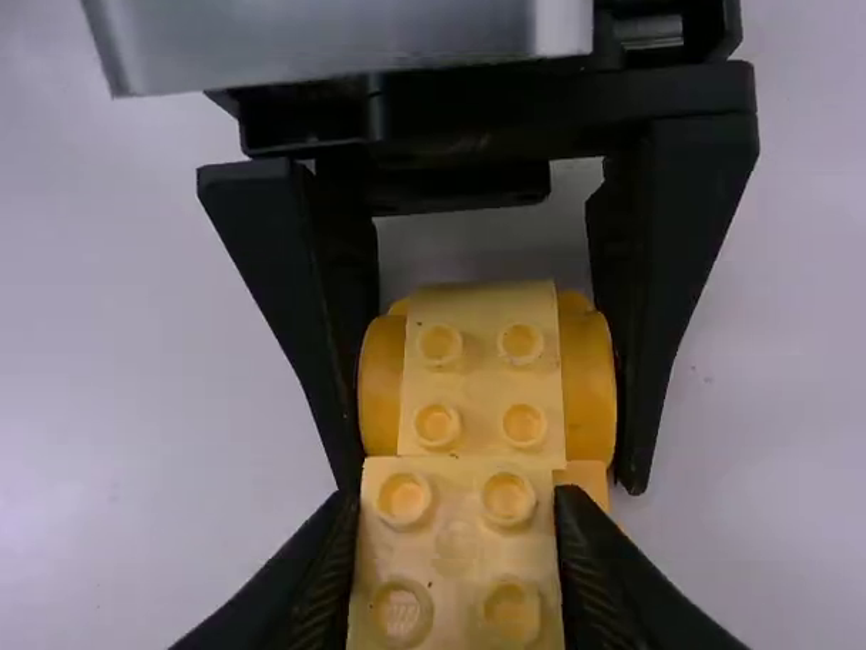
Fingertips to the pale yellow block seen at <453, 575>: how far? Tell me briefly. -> The distance from the fingertips to the pale yellow block seen at <453, 575> is 0.4 in.
